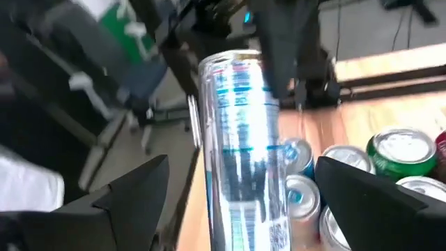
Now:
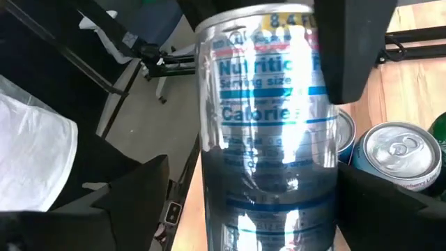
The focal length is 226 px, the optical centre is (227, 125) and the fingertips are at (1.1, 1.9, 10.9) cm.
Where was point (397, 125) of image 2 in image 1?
[342, 147]
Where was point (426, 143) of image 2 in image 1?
[363, 158]
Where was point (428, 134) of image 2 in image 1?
[364, 152]
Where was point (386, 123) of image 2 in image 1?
[335, 147]
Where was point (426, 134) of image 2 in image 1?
[363, 152]
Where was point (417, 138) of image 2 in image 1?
[356, 155]
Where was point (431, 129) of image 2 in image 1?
[366, 148]
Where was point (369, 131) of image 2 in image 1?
[324, 153]
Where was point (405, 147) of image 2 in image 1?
[349, 161]
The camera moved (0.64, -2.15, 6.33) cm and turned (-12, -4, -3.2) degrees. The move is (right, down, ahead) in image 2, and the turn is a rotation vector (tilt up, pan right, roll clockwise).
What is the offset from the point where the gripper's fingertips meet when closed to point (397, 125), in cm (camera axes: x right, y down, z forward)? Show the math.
In image 1: (342, 147)
Lens distortion: small
Without the rotation = (342, 147) rotated by (12, 4, 3.2) degrees = (362, 107)
Shift in x = 362 - 397 = -35 px
Pixels from centre = 362 - 227 = 135 px
Depth = (focal length * move right - pixels from centre * move ahead) / shift = (226 * 0.64 - 135 * 6.33) / (-35) = (144.64 - 854.55) / (-35) = -709.91 / (-35) = 20.3 cm
Right of the camera ≈ 15.5 cm
Down from the camera ≈ 0.0 cm
Offset = (right, down, depth) - fingertips = (15.5, 0.0, 20.3) - (1.1, 1.9, 10.9) = (14.4, -1.9, 9.4) cm
If I closed now, would that point be between the fingertips? no
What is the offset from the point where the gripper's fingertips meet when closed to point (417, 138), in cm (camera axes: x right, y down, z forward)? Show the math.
In image 1: (356, 155)
Lens distortion: small
Without the rotation = (356, 155) rotated by (12, 4, 3.2) degrees = (376, 116)
Shift in x = 376 - 417 = -41 px
Pixels from centre = 376 - 227 = 149 px
Depth = (focal length * move right - pixels from centre * move ahead) / shift = (226 * 0.64 - 149 * 6.33) / (-41) = (144.64 - 943.17) / (-41) = -798.53 / (-41) = 19.5 cm
Right of the camera ≈ 16.6 cm
Down from the camera ≈ 1.2 cm
Offset = (right, down, depth) - fingertips = (16.6, 1.2, 19.5) - (1.1, 1.9, 10.9) = (15.5, -0.7, 8.6) cm
If I closed now, would that point be between the fingertips? no
